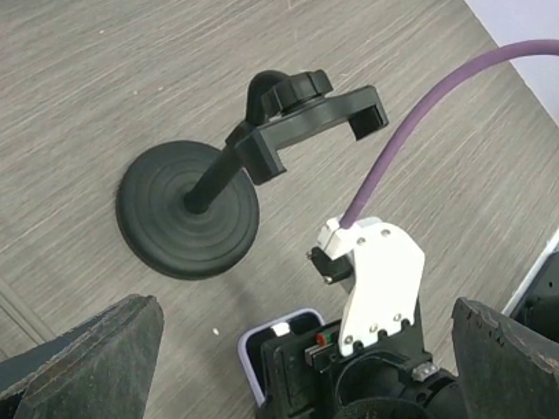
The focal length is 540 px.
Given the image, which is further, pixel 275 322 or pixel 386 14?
pixel 386 14

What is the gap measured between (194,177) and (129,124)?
0.224ft

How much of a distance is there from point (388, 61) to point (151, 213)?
31.9 centimetres

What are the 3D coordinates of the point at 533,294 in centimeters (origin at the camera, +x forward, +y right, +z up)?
(55.1, 27.0, -9.0)

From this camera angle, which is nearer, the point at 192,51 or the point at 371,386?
the point at 371,386

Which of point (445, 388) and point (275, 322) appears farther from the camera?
point (275, 322)

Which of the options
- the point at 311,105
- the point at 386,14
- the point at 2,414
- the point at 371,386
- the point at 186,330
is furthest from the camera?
the point at 386,14

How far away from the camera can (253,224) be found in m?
0.445

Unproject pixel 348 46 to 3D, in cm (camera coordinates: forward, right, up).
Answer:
(56.6, 7.2, 16.9)

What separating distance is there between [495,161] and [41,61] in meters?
0.467

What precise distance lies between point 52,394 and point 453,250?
19.69 inches

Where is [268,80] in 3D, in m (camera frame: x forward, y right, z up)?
(0.272, -0.005, 0.064)

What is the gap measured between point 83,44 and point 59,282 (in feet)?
0.631

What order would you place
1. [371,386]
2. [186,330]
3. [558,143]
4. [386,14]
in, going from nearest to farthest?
[371,386] < [186,330] < [386,14] < [558,143]

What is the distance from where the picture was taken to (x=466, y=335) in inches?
5.17

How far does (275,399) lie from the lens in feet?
1.046

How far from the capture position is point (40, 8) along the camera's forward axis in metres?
0.442

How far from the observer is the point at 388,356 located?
0.313 metres

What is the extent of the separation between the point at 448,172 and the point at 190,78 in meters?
0.283

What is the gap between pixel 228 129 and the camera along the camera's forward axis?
0.476 metres

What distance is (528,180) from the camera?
619 mm

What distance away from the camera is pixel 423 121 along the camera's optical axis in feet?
1.891

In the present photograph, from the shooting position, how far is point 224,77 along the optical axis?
0.491m
